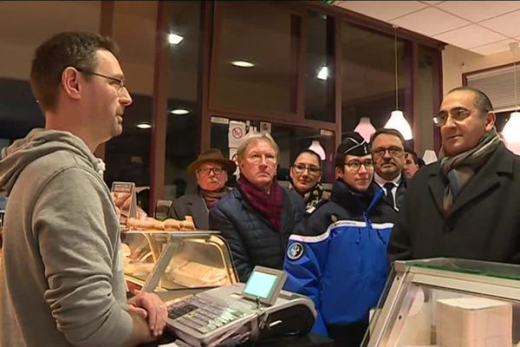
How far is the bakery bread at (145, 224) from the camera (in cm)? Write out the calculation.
Edge pixels: (126, 223), (164, 223)
True span ≈ 15.6 cm
Span in the image = 164 − 126 = 38 px
Focal length ≈ 480 px
Depth = focal length × true span / span in the image = 480 × 15.6 / 38 = 197.1 cm
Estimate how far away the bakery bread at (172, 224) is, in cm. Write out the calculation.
Edge pixels: (163, 224), (179, 224)
True span ≈ 6.7 cm
Span in the image = 179 − 163 = 16 px
Depth = focal length × true span / span in the image = 480 × 6.7 / 16 = 201.0 cm
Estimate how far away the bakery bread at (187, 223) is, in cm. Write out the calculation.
Edge pixels: (180, 224), (194, 224)
True span ≈ 6.1 cm
Span in the image = 194 − 180 = 14 px
Depth = focal length × true span / span in the image = 480 × 6.1 / 14 = 209.1 cm
